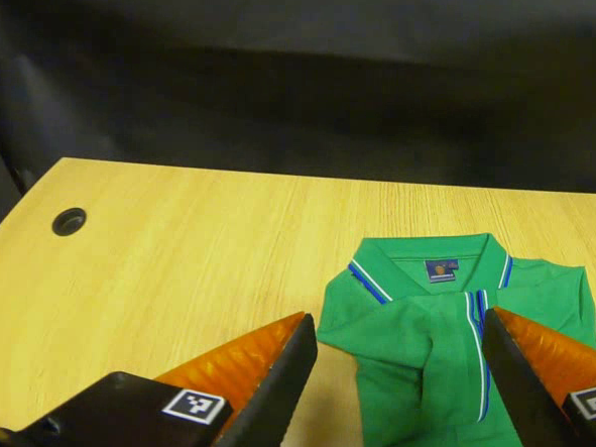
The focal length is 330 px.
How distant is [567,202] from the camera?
1.015 feet

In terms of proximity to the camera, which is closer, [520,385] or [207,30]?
[520,385]

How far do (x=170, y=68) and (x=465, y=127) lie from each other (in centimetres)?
34.7

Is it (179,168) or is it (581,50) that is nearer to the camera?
(581,50)

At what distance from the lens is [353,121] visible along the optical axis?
0.322 m

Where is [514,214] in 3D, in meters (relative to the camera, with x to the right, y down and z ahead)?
(0.247, -0.008, 0.310)

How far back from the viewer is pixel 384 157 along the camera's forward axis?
0.347m

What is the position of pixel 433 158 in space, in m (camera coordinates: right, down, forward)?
(0.150, -0.083, 0.332)

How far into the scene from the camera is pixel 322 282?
277 millimetres

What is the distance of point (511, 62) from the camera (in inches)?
8.55

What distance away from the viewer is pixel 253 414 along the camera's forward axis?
8.2cm

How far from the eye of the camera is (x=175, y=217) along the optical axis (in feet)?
1.180

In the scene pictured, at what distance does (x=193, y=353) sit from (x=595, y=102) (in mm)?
470

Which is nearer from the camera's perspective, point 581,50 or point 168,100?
point 581,50

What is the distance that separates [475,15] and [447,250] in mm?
257

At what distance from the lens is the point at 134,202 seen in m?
0.385

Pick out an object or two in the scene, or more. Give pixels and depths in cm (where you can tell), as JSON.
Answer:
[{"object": "wooden table", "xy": [172, 271], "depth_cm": 29.7}, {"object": "green polo shirt", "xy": [455, 393]}]

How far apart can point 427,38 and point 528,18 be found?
103 millimetres
